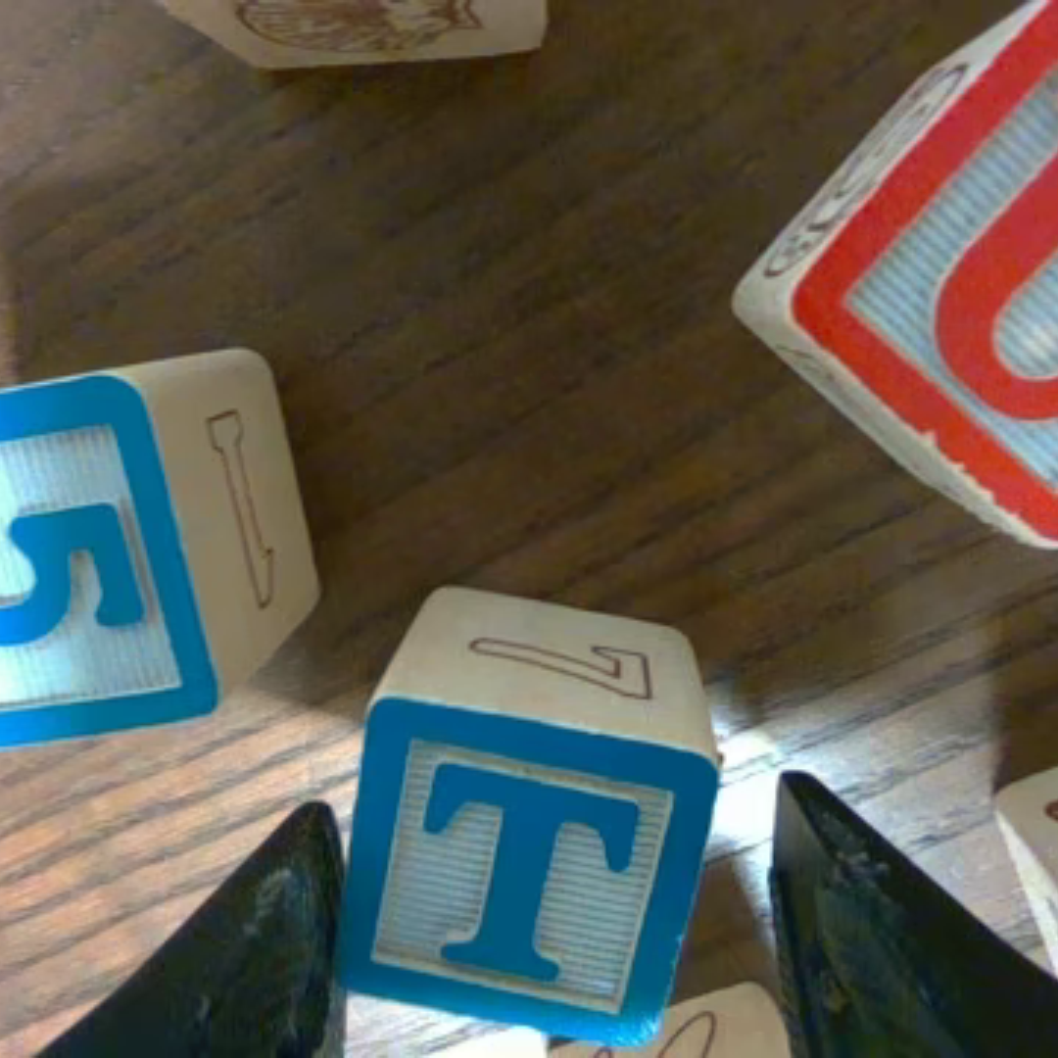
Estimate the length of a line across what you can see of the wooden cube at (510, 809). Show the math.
True span ≈ 2.9 cm
Opposite edges: (363, 779), (703, 850)
Span in the image = √((703 - 363)² + (850 - 779)²) = 347 px
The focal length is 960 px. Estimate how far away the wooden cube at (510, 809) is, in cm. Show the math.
Depth = focal length · true span / span in the image = 960 · 2.9 / 347 = 8.0 cm
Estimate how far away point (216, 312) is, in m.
0.103
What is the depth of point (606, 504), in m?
0.105
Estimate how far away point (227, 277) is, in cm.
10.2
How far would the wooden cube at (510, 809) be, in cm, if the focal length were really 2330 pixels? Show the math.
Depth = focal length · true span / span in the image = 2330 · 2.9 / 347 = 19.5 cm
